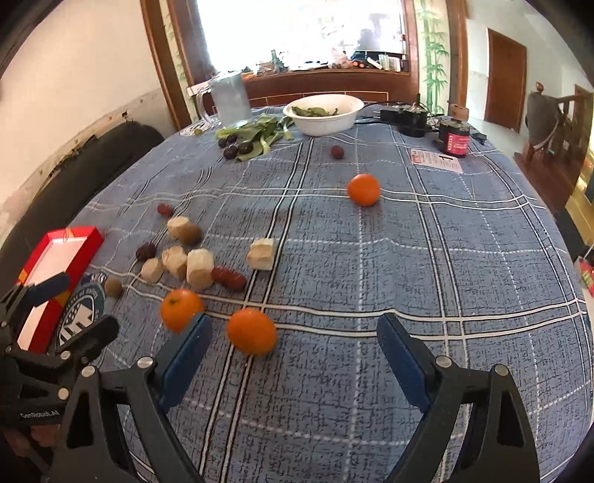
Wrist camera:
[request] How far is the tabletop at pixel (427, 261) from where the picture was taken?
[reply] 17.1 cm.
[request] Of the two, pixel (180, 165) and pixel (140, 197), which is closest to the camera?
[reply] Pixel (140, 197).
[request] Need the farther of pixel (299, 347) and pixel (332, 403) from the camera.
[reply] Pixel (299, 347).
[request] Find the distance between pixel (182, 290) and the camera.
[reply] 15.6 cm.
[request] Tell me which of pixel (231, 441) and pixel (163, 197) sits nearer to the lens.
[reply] Pixel (231, 441).
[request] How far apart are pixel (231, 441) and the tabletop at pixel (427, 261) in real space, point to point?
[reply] 19.9 cm.
